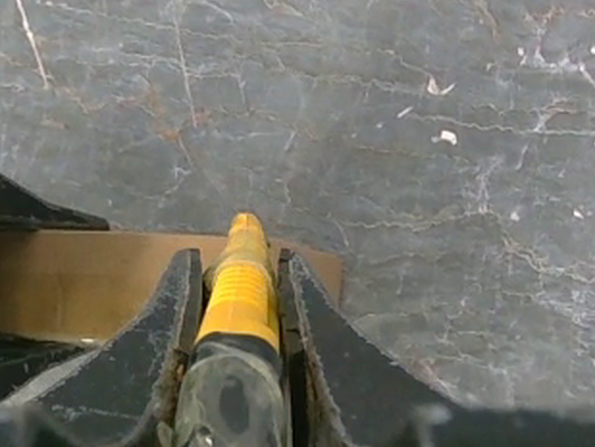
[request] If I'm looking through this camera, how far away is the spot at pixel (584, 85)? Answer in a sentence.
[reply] I'd estimate 0.337m.
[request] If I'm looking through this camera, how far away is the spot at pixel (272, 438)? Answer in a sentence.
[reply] I'd estimate 0.084m.
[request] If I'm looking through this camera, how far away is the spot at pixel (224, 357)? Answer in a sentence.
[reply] I'd estimate 0.092m.
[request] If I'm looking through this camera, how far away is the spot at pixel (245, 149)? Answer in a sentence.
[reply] I'd estimate 0.364m.
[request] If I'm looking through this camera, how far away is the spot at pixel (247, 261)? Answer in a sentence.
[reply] I'd estimate 0.133m.
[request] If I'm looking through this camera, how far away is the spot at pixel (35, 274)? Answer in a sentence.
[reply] I'd estimate 0.229m.
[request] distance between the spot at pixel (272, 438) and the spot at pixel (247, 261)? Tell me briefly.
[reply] Roughly 0.052m in a straight line.
